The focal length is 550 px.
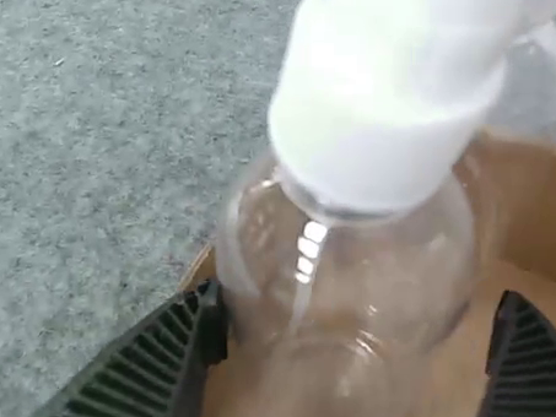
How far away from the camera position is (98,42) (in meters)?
0.252

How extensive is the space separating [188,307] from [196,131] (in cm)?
11.6

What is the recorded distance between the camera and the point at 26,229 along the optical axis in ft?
0.629

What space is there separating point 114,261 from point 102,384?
0.097 m

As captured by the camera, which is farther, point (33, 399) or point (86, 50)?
point (86, 50)

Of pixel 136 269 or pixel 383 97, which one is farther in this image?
pixel 136 269

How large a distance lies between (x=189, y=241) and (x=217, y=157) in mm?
38

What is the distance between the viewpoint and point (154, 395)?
91 mm

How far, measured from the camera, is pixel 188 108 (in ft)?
0.740

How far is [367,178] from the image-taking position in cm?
7.1

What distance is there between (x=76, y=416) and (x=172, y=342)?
0.022m

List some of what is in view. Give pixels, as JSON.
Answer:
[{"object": "clear bottle", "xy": [349, 255]}]

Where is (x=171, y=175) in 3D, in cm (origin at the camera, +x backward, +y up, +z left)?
(-20.5, 1.2, 4.0)

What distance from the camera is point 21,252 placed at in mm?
186

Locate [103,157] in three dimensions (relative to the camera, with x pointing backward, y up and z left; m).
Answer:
(-0.210, 0.019, 0.066)

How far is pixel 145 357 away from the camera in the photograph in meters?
0.097

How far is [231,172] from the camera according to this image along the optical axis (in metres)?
0.206
